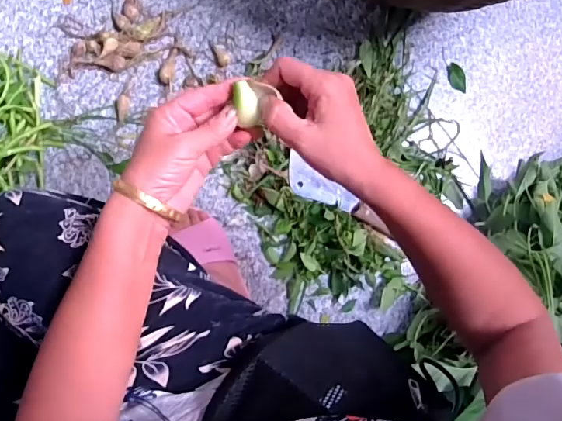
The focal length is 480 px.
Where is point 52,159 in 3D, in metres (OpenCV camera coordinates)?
(-0.353, -0.079, 0.678)

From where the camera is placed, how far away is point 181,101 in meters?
0.36

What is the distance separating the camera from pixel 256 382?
0.34 metres

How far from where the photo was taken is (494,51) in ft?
2.57

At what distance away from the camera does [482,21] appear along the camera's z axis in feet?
2.56

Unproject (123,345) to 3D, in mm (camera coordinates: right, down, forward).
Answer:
(-109, 100, 322)

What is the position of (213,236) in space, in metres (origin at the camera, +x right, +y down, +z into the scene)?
(-0.095, 0.037, 0.673)

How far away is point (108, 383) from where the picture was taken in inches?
12.07

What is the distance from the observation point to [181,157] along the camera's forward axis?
33.9 cm

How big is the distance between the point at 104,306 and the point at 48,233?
0.09 metres

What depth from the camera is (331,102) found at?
33.8 cm

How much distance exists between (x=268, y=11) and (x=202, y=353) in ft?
1.88

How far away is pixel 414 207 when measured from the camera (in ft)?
1.16

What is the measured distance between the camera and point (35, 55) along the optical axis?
0.68 m
